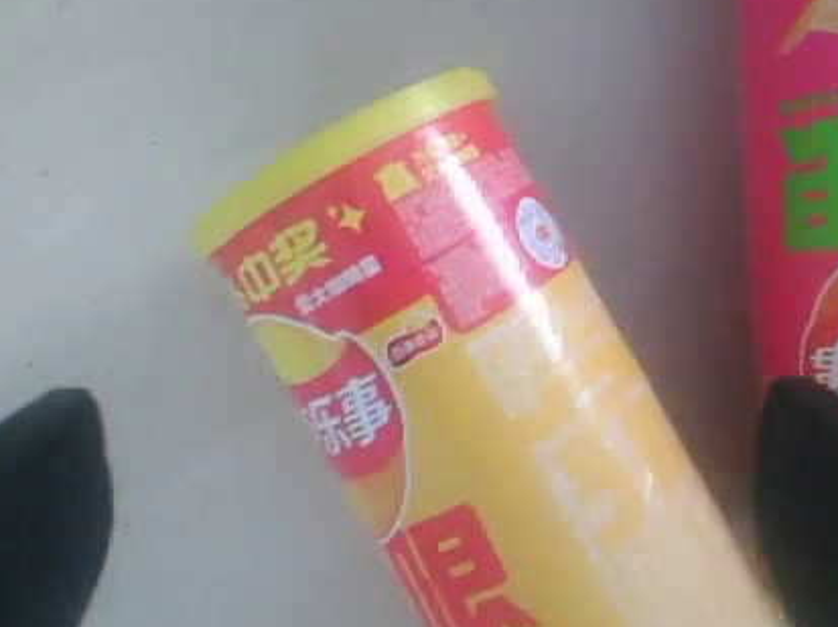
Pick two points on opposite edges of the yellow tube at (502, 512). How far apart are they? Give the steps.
Real span ≈ 5.6 cm
Endpoints: (396, 570), (669, 423)
Apparent span = √((669 - 396)² + (570 - 423)²) = 310 px
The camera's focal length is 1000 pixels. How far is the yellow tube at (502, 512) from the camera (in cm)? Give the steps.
Depth = focal length × real span / apparent span = 1000 × 5.6 / 310 = 18.1 cm
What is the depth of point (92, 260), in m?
0.24
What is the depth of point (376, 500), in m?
0.18
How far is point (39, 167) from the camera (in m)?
0.24
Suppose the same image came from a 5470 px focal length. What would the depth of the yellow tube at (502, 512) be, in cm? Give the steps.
Depth = focal length × real span / apparent span = 5470 × 5.6 / 310 = 98.8 cm
